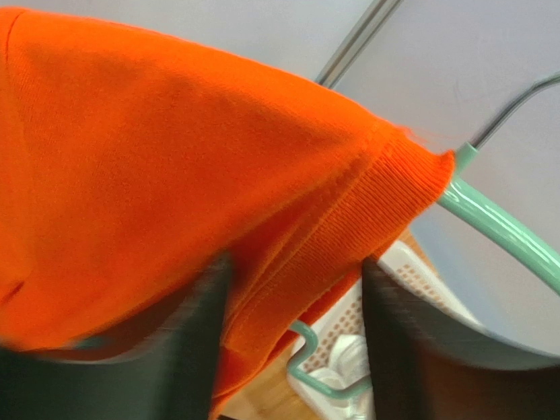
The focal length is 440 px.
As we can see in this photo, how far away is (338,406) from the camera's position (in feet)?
1.642

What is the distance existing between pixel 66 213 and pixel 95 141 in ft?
0.112

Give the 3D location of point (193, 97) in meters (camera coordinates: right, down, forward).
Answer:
(-0.025, -0.033, 0.128)

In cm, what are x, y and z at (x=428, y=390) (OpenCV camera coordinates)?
(2.4, 2.9, 6.9)

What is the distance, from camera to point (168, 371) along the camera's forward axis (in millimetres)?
77

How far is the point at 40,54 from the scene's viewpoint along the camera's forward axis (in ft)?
0.465

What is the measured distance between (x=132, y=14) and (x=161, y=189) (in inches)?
16.19

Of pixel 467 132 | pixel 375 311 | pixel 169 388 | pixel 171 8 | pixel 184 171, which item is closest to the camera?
pixel 169 388

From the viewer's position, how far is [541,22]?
56.7cm

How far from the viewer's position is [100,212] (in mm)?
157

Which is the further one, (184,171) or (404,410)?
(184,171)

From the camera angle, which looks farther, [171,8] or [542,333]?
[542,333]

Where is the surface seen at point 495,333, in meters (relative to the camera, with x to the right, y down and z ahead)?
(0.393, 0.225, 0.777)

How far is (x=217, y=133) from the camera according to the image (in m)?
0.129

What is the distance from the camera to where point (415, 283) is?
63.0cm

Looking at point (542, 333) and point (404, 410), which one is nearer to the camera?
point (404, 410)

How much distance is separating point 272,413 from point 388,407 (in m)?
0.475

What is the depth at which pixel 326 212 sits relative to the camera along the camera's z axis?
0.118 m

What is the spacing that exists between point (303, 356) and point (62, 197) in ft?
1.198

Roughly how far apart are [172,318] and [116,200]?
0.077 m

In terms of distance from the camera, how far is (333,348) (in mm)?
595

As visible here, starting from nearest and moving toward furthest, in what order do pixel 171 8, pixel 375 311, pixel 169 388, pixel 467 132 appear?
pixel 169 388 → pixel 375 311 → pixel 171 8 → pixel 467 132

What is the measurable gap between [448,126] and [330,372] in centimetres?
44.0
